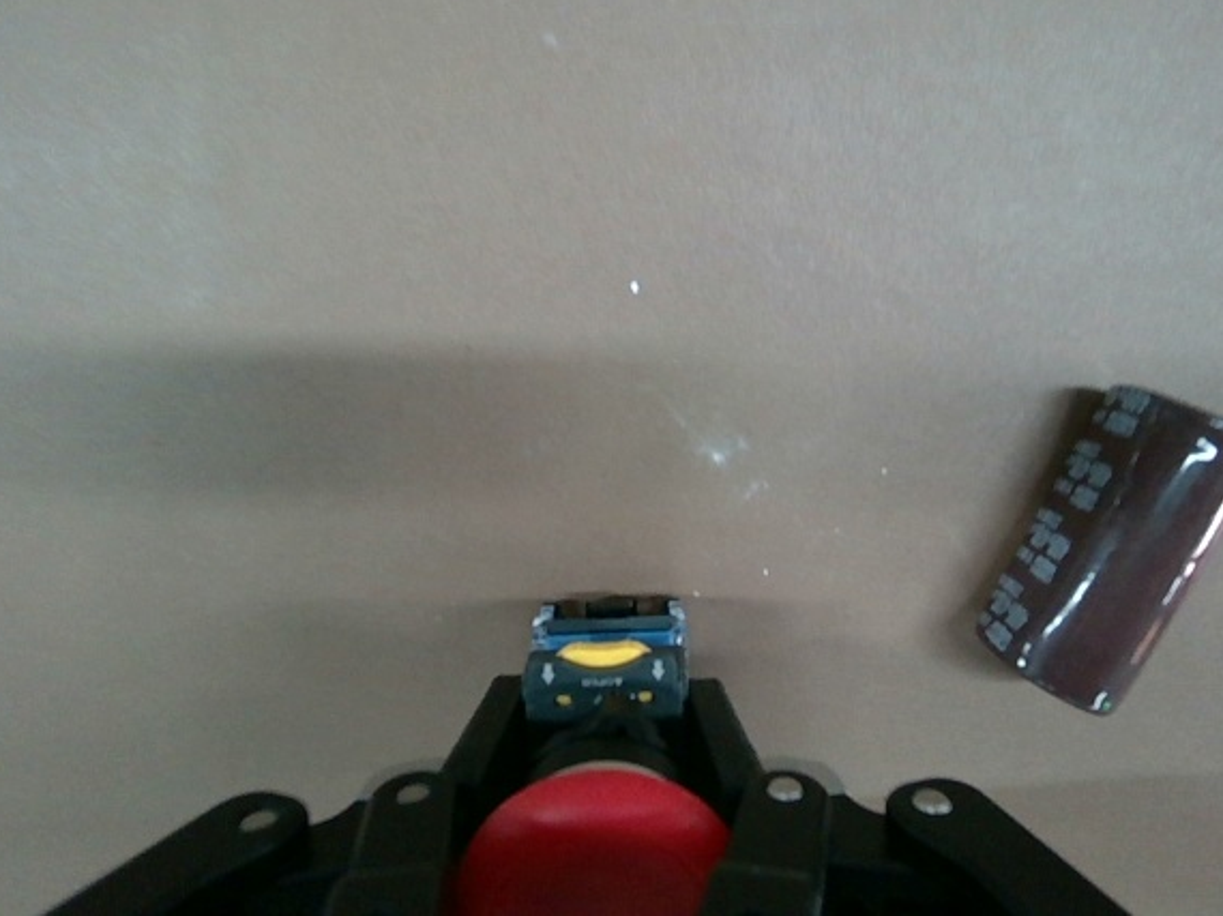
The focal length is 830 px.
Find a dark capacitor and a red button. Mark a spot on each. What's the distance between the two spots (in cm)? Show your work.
Dark capacitor: pixel (1118, 543), depth ≈ 15.8 cm
Red button: pixel (593, 852), depth ≈ 10.2 cm
Gap across the image ≈ 10.0 cm
Depth gap = 15.8 - 10.2 = 5.6 cm
Distance = √(gap across the image² + depth gap²) = √(10.0² + 5.6²) = 11.5 cm
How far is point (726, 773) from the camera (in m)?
0.12
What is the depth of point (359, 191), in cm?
16.4
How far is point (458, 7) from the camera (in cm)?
16.0
